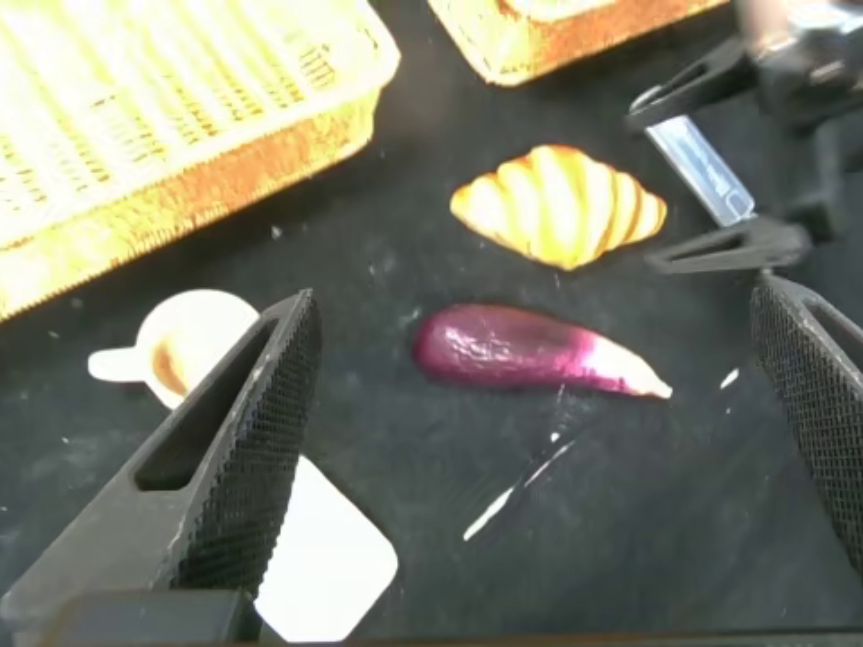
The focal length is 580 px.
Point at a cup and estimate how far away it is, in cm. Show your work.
Position in the image: (198, 322)
Opposite edges: (133, 381), (223, 291)
Apparent size = sqrt((223 - 133)^2 + (381 - 291)^2) = 127 px
Actual size ≈ 5.5 cm
Depth = focal length * actual size / apparent size = 580 * 5.5 / 127 = 25.1 cm
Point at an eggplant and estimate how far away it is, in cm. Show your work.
Position in the image: (486, 344)
Opposite edges: (541, 386), (546, 316)
Apparent size = sqrt((546 - 541)^2 + (386 - 316)^2) = 70 px
Actual size ≈ 4.0 cm
Depth = focal length * actual size / apparent size = 580 * 4.0 / 70 = 33.1 cm
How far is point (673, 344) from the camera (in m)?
0.407
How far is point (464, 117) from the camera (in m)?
0.401
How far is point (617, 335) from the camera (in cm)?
39.2
